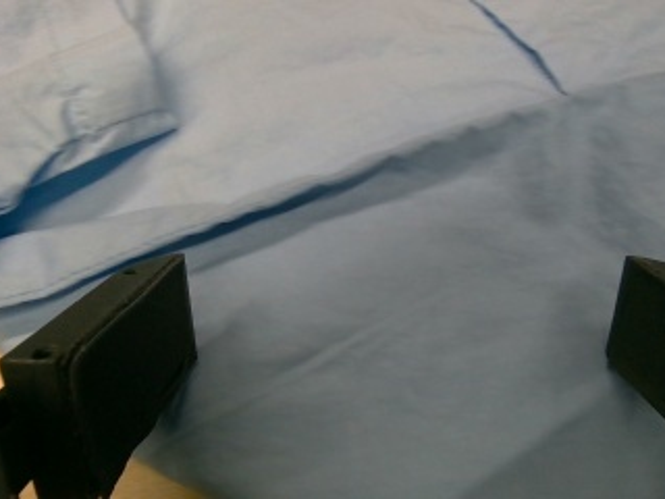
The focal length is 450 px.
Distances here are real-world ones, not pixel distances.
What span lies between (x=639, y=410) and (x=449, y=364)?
0.048 meters

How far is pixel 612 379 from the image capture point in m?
0.115

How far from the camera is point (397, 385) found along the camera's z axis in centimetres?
11.8

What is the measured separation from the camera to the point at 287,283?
0.465 ft

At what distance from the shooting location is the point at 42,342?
6.8cm

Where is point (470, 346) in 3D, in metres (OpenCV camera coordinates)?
(0.040, 0.028, 0.127)

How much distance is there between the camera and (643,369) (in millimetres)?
89

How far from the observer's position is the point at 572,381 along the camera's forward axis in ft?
0.377

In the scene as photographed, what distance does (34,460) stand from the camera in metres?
0.067

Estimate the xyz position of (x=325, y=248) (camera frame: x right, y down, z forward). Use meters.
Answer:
(-0.002, 0.000, 0.153)

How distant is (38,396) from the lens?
6.4 cm

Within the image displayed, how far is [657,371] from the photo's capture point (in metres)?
0.085

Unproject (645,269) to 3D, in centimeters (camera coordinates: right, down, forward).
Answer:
(6.3, 0.4, 8.6)

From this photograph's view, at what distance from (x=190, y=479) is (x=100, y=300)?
52 mm

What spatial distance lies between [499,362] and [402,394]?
0.096ft
